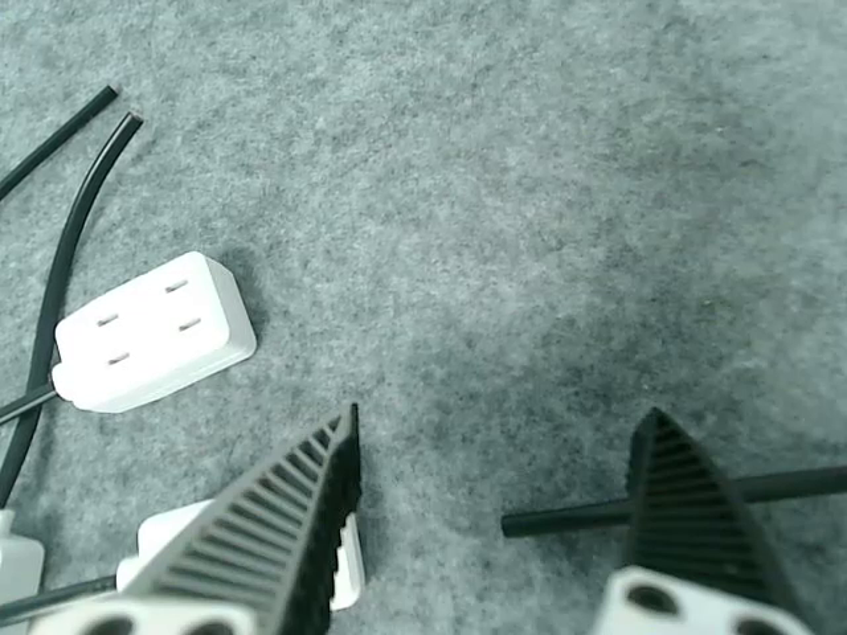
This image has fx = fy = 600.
The white plug seen at (172, 327) length? about 0.057 m
Could you tell me the width of the white plug seen at (172, 327)? about 0.033 m
